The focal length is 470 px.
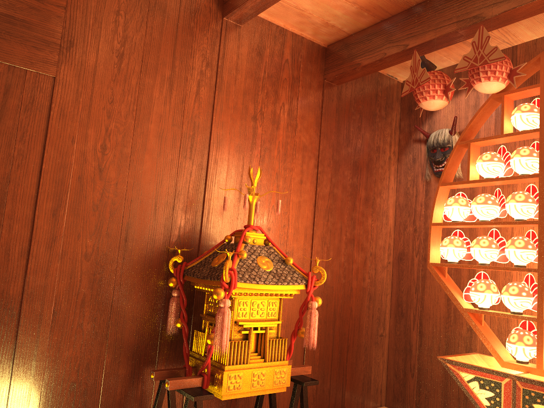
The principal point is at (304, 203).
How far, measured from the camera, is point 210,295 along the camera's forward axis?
2.37 meters

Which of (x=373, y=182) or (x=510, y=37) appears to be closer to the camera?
(x=510, y=37)

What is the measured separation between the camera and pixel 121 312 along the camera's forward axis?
2299 mm

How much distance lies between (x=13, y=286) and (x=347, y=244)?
2013 mm

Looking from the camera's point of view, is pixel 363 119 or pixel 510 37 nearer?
pixel 510 37

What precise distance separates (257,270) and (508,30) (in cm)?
212

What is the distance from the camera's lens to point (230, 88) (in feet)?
8.99

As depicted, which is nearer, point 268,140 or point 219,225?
point 219,225

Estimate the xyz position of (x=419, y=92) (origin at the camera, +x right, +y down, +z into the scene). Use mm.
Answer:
(595, -581, 2438)

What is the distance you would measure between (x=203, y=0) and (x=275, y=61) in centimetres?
55

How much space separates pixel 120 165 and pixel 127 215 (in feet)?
0.83

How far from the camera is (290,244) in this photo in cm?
297

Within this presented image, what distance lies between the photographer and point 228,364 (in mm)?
2115

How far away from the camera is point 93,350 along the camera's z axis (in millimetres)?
2208

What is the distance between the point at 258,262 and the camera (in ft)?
7.40

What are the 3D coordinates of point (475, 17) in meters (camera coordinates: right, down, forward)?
(0.85, -0.93, 2.35)

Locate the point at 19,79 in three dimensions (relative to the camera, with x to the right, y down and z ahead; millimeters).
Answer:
(-1257, -549, 2071)

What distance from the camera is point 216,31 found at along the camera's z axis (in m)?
2.71

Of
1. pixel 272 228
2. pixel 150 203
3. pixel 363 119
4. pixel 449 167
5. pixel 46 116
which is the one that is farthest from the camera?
pixel 363 119

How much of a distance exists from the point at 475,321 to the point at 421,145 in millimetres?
1563

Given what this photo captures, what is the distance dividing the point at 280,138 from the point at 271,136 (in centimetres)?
7

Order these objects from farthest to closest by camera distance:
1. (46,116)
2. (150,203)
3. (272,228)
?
(272,228) > (150,203) > (46,116)

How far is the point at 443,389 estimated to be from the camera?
10.2 ft
